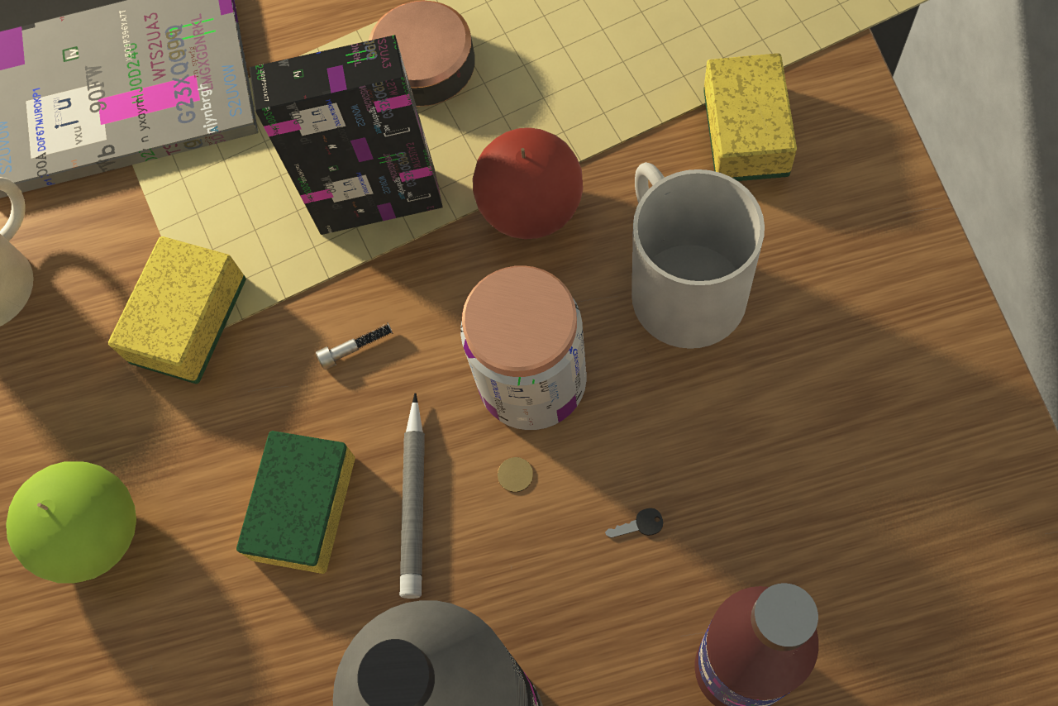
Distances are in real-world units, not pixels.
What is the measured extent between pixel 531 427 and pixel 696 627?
0.591 feet

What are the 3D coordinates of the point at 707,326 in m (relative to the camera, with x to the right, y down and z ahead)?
(0.127, -0.019, 0.809)

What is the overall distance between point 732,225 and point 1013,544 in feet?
0.957

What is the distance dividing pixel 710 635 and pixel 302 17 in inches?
25.28

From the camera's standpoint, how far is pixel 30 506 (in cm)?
75.9

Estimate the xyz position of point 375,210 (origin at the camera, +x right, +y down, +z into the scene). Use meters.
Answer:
(-0.119, -0.111, 0.885)

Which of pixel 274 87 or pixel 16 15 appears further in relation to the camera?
pixel 16 15

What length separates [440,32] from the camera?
923mm

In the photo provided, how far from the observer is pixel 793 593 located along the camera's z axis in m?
0.549

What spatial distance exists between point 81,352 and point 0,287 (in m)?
0.076

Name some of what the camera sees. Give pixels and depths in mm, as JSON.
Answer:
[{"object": "box", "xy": [348, 133], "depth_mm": 784}]

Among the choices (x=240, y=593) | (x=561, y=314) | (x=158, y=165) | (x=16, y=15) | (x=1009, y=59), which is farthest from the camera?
(x=16, y=15)

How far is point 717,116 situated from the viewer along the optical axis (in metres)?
0.868

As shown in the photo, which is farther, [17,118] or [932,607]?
[17,118]

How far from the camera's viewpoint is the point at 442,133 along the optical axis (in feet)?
3.047

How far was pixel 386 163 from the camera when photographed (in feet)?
2.716

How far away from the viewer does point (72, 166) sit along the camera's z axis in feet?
3.040

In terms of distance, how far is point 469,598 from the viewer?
791mm
